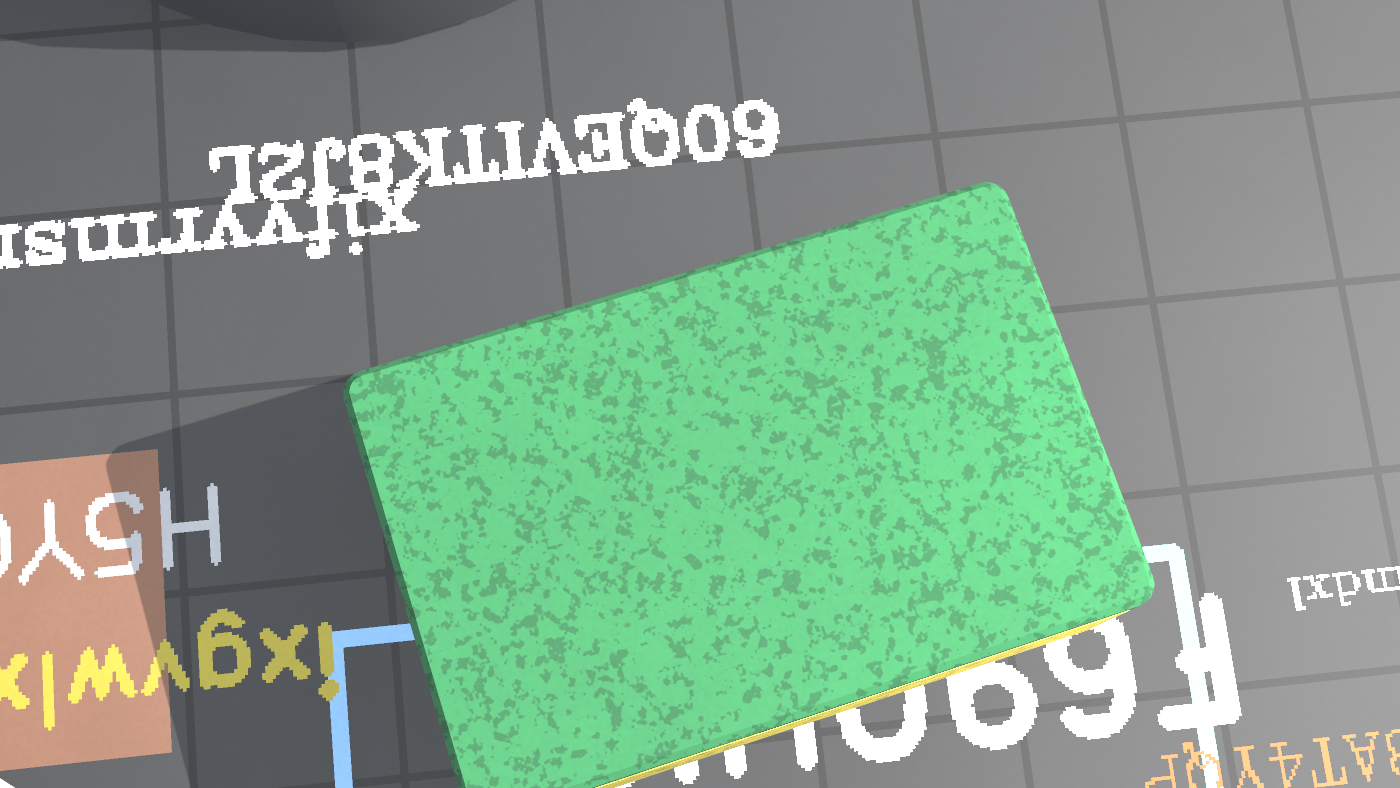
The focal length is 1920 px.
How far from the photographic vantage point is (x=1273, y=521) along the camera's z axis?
0.300m

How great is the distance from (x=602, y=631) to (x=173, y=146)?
11.2 centimetres

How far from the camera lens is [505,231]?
1.004 ft

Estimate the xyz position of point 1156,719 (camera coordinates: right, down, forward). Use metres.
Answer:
(0.069, 0.049, 0.292)

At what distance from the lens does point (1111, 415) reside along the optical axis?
30.3 centimetres

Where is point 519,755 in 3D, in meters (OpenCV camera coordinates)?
(-0.024, 0.048, 0.254)

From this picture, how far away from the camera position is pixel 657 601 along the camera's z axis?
26.0 centimetres

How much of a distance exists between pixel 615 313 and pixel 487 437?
0.025 metres

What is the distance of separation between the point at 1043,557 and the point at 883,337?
0.038m

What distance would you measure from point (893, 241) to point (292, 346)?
0.096 m

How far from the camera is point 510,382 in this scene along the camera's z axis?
0.873ft

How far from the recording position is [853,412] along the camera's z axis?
0.267 meters

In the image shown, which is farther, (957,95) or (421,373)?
(957,95)

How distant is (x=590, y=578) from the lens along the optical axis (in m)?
0.260

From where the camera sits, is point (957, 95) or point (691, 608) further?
point (957, 95)

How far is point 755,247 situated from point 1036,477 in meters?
0.066

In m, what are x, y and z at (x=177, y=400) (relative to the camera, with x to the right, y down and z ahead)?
(-0.081, 0.001, 0.298)

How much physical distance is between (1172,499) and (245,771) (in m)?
0.147

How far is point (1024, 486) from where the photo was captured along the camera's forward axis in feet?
0.871

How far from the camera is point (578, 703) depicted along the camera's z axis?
0.256 metres
